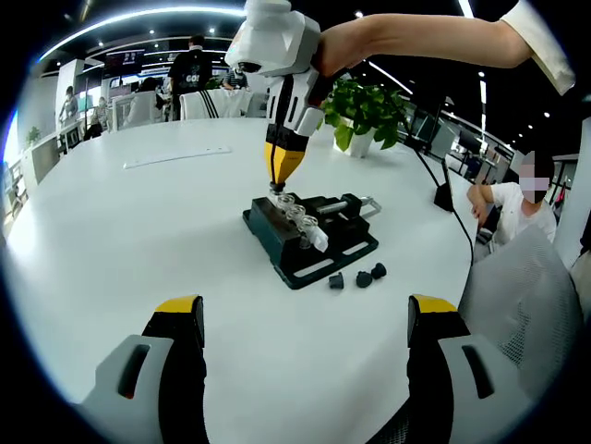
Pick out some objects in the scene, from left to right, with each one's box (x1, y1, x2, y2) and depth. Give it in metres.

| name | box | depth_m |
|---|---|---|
| black bench vise | [243, 193, 379, 290] | 0.261 |
| clear plastic part | [276, 193, 295, 213] | 0.220 |
| clear plastic part | [285, 204, 306, 226] | 0.210 |
| clear plastic part | [296, 216, 318, 249] | 0.199 |
| green potted plant | [322, 80, 405, 157] | 0.571 |
| small black rubber plug | [329, 272, 344, 290] | 0.192 |
| small black rubber plug | [356, 271, 373, 289] | 0.202 |
| small black rubber plug | [371, 263, 387, 279] | 0.215 |

